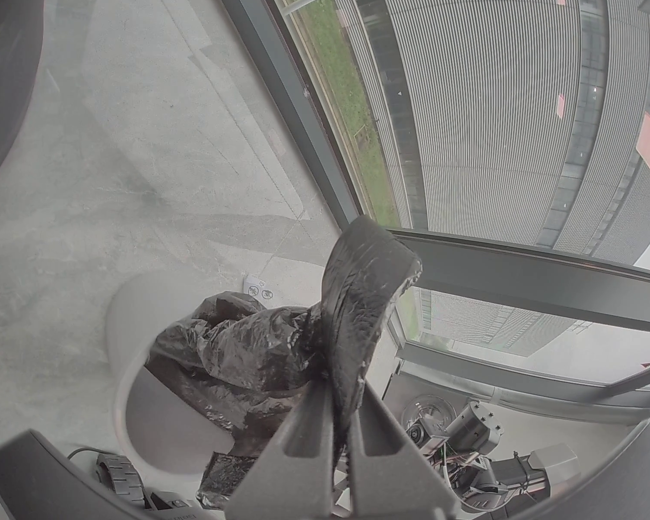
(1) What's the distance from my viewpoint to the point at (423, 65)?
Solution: 0.312m
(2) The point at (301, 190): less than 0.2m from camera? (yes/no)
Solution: no
